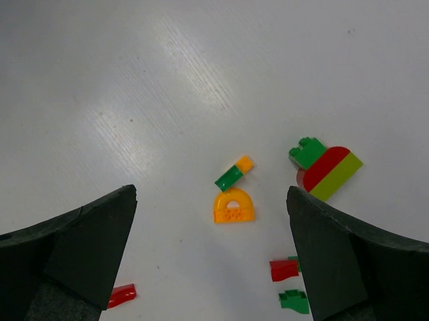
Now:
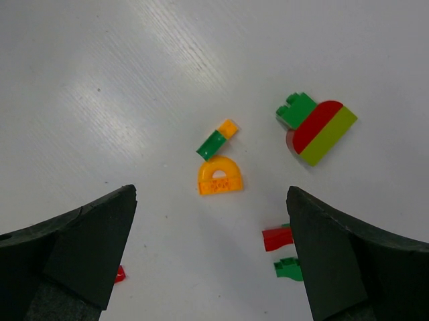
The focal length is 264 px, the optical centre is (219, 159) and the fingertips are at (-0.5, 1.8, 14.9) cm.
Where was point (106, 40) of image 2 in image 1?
[143, 78]
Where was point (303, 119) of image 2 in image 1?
[313, 161]
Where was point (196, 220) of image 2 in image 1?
[208, 246]
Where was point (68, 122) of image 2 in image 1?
[100, 146]
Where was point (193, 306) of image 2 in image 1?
out of view
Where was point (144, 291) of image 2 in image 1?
[152, 311]
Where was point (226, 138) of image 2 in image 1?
[242, 172]
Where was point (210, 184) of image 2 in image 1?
[224, 213]
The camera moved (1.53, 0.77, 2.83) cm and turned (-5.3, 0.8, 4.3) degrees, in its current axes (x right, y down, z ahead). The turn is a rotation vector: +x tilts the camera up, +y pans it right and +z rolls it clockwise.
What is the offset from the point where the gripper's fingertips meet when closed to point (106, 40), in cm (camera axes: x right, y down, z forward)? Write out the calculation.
In image 1: (143, 78)
Lens distortion: small
Without the rotation = (143, 78) rotated by (5.3, -0.8, -4.3) degrees = (129, 56)
Disparity in x = 129 - 106 = 23 px
Pixels from centre = 129 - 219 = -90 px
Depth = (focal length × move right - pixels from centre × move ahead) / disparity = (264 × 1.53 - (-90) × 2.83) / 23 = (403.92 - (-254.7)) / 23 = 658.62 / 23 = 28.6 cm
Right of the camera ≈ -12.4 cm
Down from the camera ≈ -13.1 cm
Offset = (right, down, depth) - fingertips = (-12.4, -13.1, 28.6) - (-0.5, 1.8, 14.9) = (-11.9, -14.9, 13.7) cm
Between the fingers? no
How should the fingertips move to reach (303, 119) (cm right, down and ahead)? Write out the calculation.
In image 1: (313, 161)
Lens distortion: small
Without the rotation = (313, 161) rotated by (5.3, -0.8, -4.3) degrees = (308, 130)
Disparity in y = 130 - 119 = 11 px
Pixels from centre = 130 - 159 = -29 px
Depth = (focal length × move down - pixels from centre × move ahead) / disparity = (264 × 0.77 - (-29) × 2.83) / 11 = (203.28 - (-82.07)) / 11 = 285.35 / 11 = 25.9 cm
Right of the camera = (x - centre x) × depth / focal length = (303 - 219) × 25.9 / 264 = 8.2 cm
Down from the camera = (y - centre y) × depth / focal length = (119 - 159) × 25.9 / 264 = -3.9 cm
Offset = (right, down, depth) - fingertips = (8.2, -3.9, 25.9) - (-0.5, 1.8, 14.9) = (8.7, -5.7, 11.0) cm
Between the fingers? no
